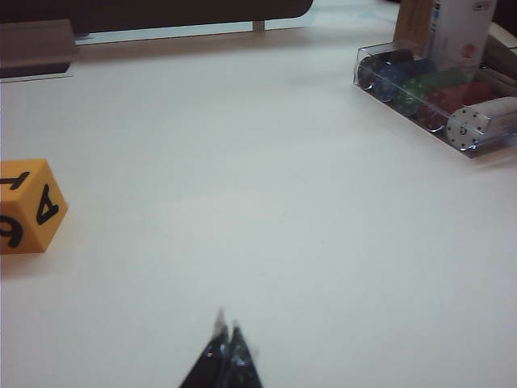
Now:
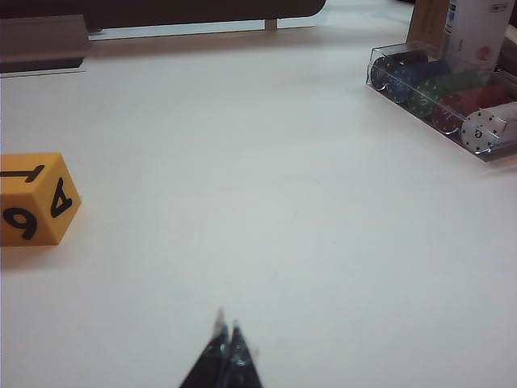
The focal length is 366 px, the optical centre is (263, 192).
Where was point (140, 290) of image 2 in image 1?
[128, 295]
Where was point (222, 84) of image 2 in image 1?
[210, 86]
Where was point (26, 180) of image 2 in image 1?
[11, 187]
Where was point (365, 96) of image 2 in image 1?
[353, 96]
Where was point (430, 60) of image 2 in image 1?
[415, 58]
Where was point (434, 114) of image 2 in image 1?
[420, 112]
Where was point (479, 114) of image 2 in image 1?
[463, 111]
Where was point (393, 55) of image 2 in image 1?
[379, 54]
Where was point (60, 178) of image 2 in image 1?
[46, 184]
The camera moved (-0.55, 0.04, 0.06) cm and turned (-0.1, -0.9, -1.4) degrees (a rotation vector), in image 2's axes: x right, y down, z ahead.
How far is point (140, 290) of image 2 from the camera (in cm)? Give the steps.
In image 1: (128, 295)
Lens distortion: small
Corrected for the turn = (128, 295) rotated by (0.1, 0.9, 1.4) degrees = (132, 290)
Shift in x = 132 − 140 = -8 px, too small to triangulate
Depth ≈ 24.3 cm
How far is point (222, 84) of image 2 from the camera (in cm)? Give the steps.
In image 1: (210, 86)
Lens distortion: small
Corrected for the turn = (210, 86) rotated by (0.1, 0.9, 1.4) degrees = (218, 84)
Shift in x = 218 − 222 = -4 px, too small to triangulate
Depth ≈ 50.8 cm
